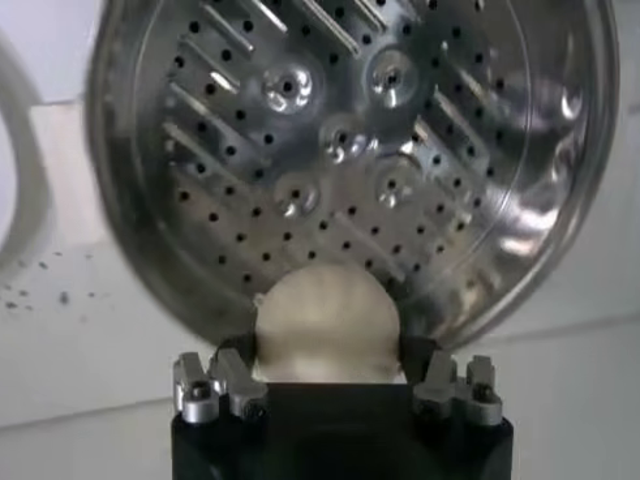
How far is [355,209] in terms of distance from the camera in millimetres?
314

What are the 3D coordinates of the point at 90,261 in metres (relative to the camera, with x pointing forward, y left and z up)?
(0.443, 0.243, -0.023)

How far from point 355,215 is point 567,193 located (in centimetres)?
13.7

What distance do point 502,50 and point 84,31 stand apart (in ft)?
1.143

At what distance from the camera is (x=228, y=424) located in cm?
14.0

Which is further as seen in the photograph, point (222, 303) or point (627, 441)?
point (627, 441)

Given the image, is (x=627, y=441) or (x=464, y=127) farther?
(x=627, y=441)

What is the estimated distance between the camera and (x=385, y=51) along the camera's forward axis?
279mm

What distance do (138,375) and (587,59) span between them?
1.697ft

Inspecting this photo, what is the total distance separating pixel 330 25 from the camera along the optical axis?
0.268 meters

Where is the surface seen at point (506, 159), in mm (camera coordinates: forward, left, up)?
(316, -136, 59)

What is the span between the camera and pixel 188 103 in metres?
0.272

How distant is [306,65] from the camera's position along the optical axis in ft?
0.902

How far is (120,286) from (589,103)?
44.7 centimetres

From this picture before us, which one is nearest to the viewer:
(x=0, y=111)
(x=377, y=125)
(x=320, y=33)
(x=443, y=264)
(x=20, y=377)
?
(x=320, y=33)

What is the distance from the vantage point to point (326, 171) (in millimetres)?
300

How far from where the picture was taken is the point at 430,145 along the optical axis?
0.306 m

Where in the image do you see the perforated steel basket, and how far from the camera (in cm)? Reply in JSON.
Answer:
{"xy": [342, 144], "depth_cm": 29.6}
